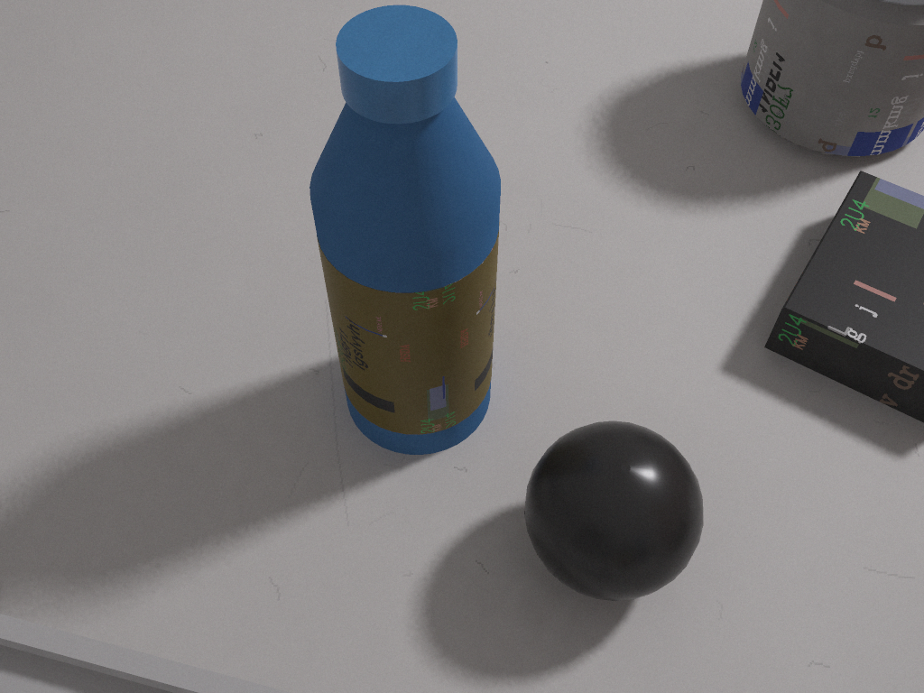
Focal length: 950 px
Which one is farther, camera-wise: the spot at pixel (505, 366) or the bottle @ (408, 235)?
1: the spot at pixel (505, 366)
2: the bottle @ (408, 235)
Answer:
1
the spot at pixel (427, 406) vs the ball @ (614, 511), which is further away
1: the spot at pixel (427, 406)
2: the ball @ (614, 511)
Answer:
1
Can you tell how far the spot at pixel (841, 347) is from the camera?
1: 194 millimeters
2: 354 millimeters
Answer:
2
